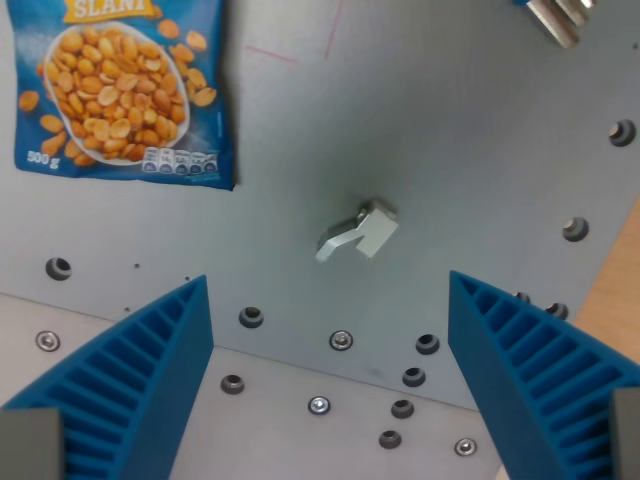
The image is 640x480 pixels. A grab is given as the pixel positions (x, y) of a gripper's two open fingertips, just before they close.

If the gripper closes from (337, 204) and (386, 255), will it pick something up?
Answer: Yes

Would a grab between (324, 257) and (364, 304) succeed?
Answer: No

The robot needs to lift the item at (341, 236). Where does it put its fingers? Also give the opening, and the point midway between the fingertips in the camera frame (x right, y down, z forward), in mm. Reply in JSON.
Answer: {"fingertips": [[336, 207], [377, 259]], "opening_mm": 48, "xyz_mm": [23, -8, 413]}

